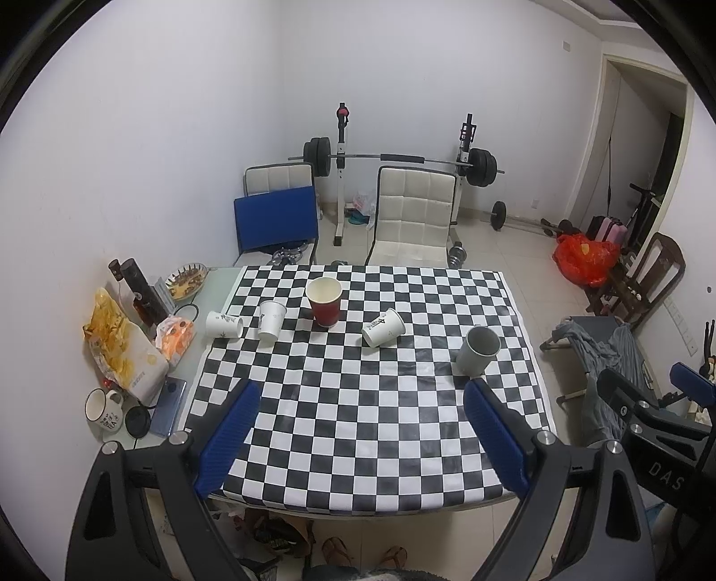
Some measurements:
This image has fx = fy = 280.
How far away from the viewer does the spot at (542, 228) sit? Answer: 249.2 cm.
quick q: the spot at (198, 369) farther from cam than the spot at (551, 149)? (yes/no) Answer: No.
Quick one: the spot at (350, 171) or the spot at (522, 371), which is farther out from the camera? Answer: The spot at (350, 171).
